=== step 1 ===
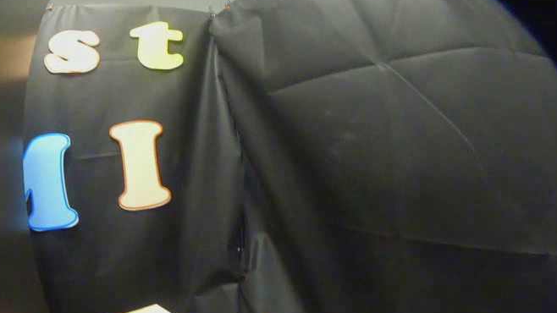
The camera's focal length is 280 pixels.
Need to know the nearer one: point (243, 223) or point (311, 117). point (311, 117)
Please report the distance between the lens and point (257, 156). 32.7 inches
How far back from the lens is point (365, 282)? 20.7 inches
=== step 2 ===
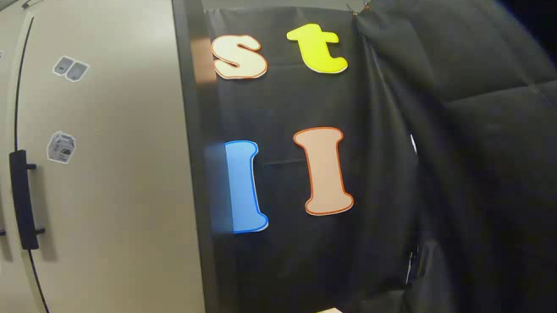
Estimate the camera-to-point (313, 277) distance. 31.8 inches
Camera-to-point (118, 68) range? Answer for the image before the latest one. 30.0 inches
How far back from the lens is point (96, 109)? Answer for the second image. 10.2 inches
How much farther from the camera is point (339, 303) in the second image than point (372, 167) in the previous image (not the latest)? 11.0 inches
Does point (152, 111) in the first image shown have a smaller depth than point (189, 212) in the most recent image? no
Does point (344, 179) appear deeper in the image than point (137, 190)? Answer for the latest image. yes
